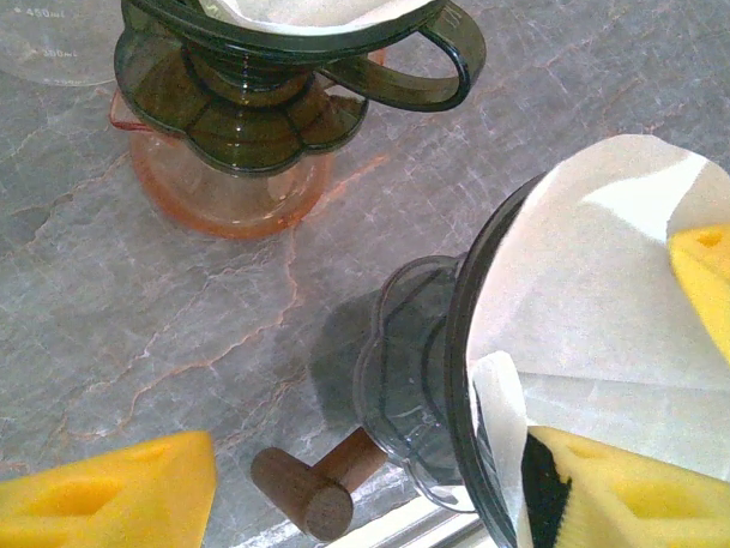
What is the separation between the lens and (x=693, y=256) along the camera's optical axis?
0.363 ft

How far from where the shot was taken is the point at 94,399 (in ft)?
0.72

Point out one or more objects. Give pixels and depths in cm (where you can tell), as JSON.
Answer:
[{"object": "orange glass server", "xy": [233, 193]}, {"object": "white paper coffee filter", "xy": [604, 289], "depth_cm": 12.1}, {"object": "dark clear dripper", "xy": [403, 373]}, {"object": "brown wooden handle", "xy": [311, 487], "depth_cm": 16.2}]

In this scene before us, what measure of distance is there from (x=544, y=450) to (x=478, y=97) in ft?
0.95

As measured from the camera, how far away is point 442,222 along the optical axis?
29.6cm

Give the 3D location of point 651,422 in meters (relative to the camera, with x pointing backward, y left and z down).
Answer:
(-0.125, -0.076, 0.039)

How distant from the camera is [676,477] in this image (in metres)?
0.07

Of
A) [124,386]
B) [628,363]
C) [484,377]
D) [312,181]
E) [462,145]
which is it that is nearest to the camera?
[484,377]

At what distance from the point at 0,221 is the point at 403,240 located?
0.21 meters

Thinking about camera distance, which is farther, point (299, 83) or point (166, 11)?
point (299, 83)

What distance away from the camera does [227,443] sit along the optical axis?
0.765 feet

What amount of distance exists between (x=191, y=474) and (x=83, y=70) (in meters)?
0.25

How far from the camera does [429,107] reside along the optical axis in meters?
0.14

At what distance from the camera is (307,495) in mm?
159

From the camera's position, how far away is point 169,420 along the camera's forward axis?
22.7cm

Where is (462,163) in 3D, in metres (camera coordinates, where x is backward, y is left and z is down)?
(-0.309, -0.063, -0.072)

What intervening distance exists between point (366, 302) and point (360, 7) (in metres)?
0.18

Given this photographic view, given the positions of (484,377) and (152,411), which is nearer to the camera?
(484,377)
